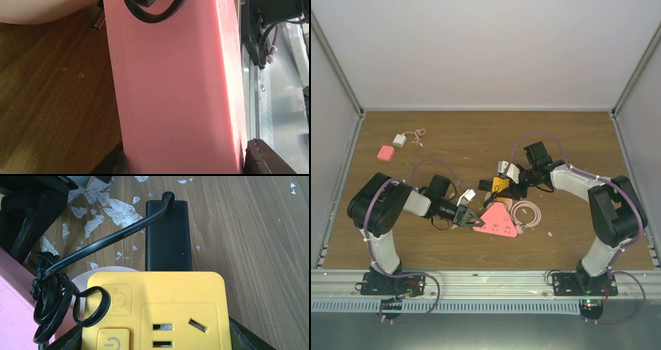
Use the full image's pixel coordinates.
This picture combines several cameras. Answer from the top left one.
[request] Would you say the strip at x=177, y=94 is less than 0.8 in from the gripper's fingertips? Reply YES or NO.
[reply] NO
